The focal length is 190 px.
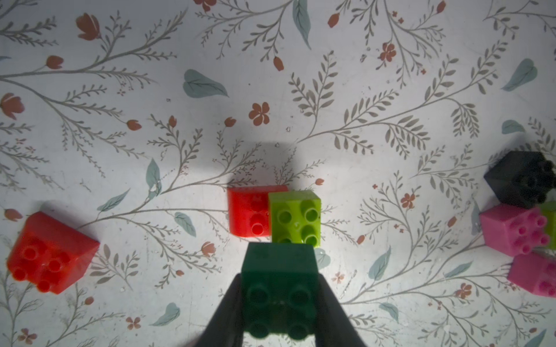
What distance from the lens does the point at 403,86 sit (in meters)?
0.15

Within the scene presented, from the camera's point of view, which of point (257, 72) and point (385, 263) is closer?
point (257, 72)

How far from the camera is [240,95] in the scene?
0.15 m

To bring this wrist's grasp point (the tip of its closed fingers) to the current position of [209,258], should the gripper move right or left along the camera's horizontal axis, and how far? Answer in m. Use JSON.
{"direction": "left", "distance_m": 0.056}

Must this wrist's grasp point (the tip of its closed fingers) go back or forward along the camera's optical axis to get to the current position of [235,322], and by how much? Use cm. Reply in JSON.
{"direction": "back", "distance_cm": 2.3}

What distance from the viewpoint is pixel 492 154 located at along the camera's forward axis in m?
0.17

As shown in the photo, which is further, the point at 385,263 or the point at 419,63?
the point at 385,263

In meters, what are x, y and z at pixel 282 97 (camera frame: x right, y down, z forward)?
(0.004, -0.054, 0.149)

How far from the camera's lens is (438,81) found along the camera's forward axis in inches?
6.17

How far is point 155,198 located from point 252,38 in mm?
136

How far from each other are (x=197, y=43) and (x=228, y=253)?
15.3 centimetres

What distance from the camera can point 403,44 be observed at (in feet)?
0.49

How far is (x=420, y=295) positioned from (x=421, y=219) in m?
0.07

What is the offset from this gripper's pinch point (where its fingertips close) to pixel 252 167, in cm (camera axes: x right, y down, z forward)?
(-2.0, -5.5, 6.0)

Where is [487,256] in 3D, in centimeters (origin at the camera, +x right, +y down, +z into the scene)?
(19.8, 7.3, 18.3)

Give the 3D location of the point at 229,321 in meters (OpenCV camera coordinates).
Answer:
(-0.016, 0.047, 0.066)

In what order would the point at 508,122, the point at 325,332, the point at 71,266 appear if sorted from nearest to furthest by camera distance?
the point at 325,332
the point at 71,266
the point at 508,122

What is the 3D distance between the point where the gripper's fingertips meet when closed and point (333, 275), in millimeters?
99

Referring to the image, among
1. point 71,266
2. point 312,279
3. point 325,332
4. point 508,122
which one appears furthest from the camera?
point 508,122

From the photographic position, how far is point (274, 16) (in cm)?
14.1

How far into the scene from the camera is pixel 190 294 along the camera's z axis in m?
0.17

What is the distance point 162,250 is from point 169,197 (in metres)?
0.04

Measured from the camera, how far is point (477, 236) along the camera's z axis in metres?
0.18

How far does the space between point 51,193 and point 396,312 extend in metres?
0.30

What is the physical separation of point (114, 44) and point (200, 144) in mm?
85

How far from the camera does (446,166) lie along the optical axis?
167 millimetres

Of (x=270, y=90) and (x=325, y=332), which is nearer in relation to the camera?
(x=325, y=332)
